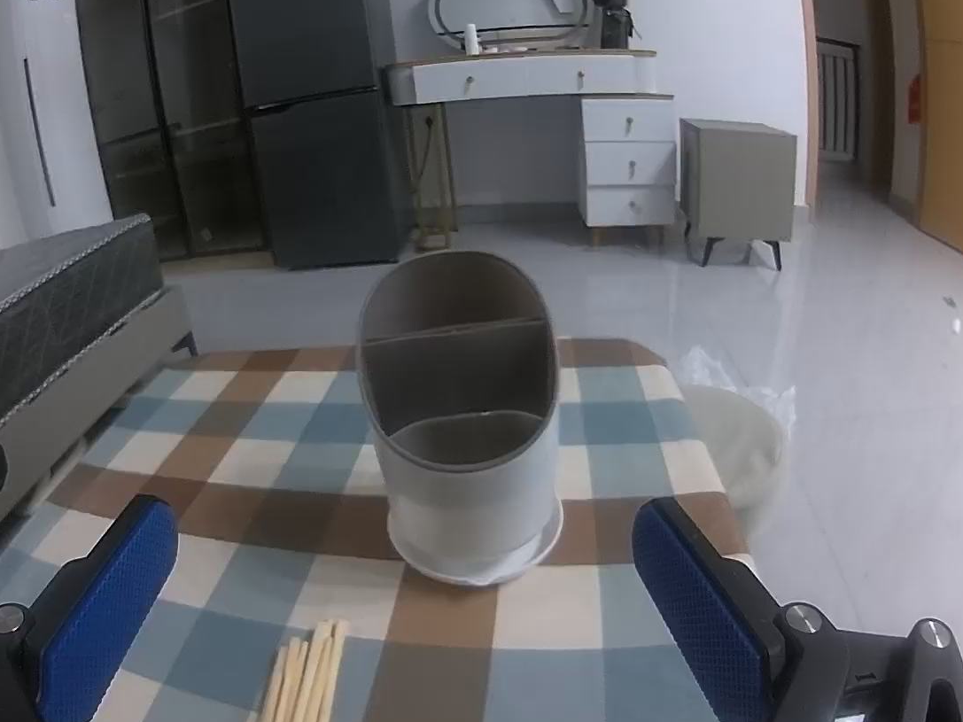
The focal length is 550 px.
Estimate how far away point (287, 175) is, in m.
1.900
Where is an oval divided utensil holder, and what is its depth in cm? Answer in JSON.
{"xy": [455, 360], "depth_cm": 31.5}
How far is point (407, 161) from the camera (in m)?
2.146
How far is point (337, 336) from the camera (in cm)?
151.5
